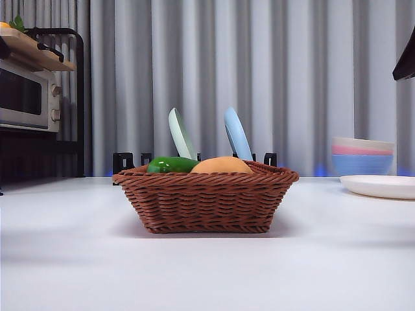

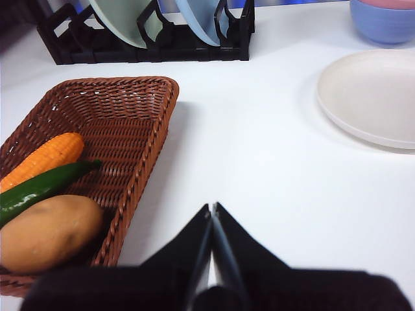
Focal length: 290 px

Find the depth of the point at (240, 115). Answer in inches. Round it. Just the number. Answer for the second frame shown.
17
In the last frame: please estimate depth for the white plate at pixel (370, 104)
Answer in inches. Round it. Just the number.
16
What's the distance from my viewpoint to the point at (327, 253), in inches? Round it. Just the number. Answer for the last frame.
11
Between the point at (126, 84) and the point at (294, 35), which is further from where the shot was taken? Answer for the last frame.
point at (294, 35)
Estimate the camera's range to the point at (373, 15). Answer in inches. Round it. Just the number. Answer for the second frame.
18
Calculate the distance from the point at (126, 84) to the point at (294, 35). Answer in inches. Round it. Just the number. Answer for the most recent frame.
14
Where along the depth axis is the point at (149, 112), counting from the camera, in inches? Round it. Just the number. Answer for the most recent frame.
17
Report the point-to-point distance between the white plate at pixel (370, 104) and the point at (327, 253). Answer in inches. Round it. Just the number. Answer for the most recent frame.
9
